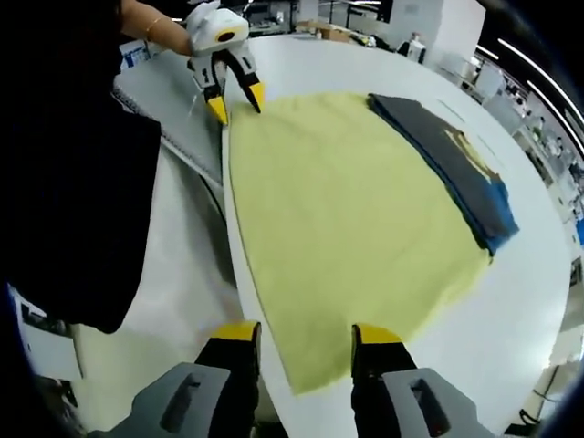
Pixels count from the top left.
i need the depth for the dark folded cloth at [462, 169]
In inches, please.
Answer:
8.0
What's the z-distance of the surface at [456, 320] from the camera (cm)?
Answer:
12.0
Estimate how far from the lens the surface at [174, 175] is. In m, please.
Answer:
0.167
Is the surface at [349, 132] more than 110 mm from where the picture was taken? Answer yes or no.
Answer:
yes
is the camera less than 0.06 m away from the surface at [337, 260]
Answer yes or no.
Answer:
no
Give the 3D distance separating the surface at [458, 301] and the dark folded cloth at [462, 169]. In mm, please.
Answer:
199
